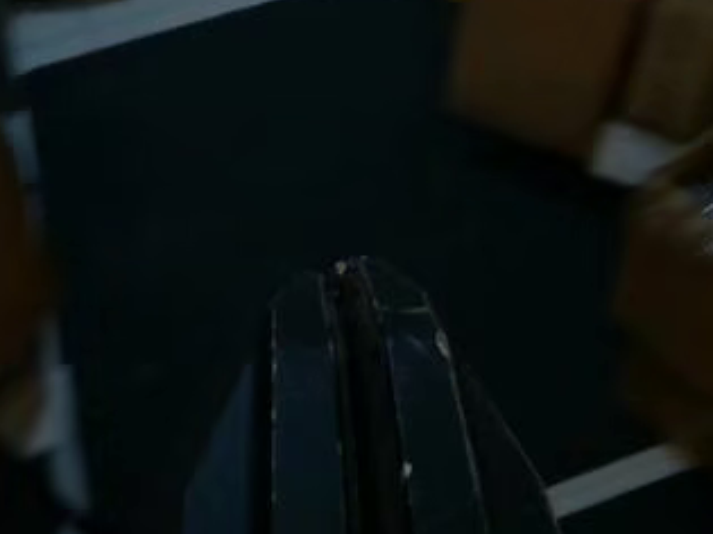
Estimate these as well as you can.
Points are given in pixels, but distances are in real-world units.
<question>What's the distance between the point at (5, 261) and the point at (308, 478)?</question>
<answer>64.9 cm</answer>
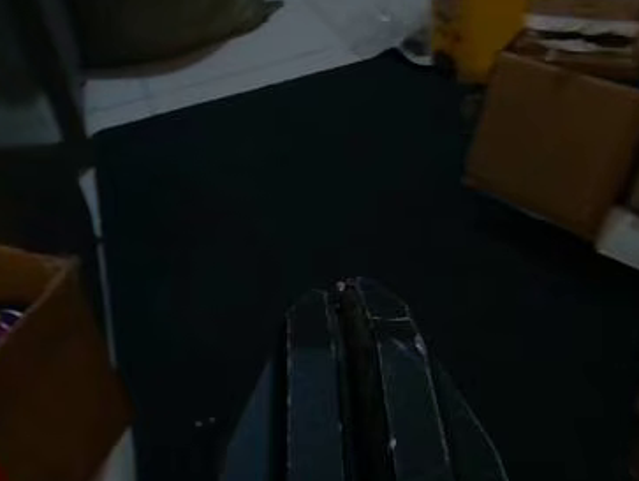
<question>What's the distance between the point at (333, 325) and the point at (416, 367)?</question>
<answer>1.4 cm</answer>
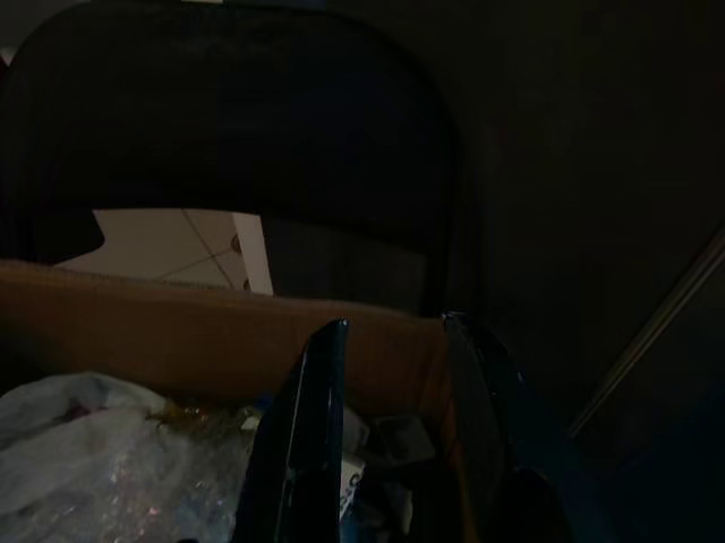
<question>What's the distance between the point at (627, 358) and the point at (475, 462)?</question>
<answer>40.2 cm</answer>
